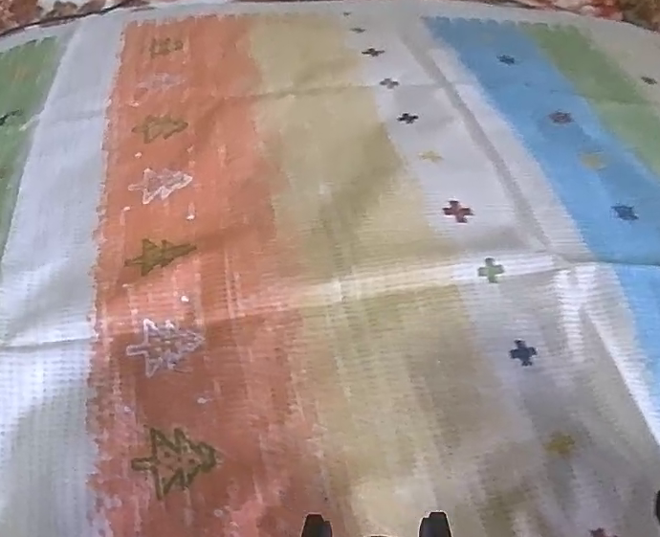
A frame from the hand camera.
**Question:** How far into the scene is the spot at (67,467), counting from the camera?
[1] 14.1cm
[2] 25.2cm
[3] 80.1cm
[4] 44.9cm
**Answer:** 2

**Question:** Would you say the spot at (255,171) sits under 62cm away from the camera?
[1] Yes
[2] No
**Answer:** 1

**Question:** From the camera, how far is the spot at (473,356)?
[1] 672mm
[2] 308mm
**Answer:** 2

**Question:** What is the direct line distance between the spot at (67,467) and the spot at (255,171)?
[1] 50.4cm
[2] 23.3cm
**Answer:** 2

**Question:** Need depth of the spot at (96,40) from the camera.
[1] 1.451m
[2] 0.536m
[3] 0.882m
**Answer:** 2

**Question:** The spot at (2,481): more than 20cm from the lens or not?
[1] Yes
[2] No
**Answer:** 1

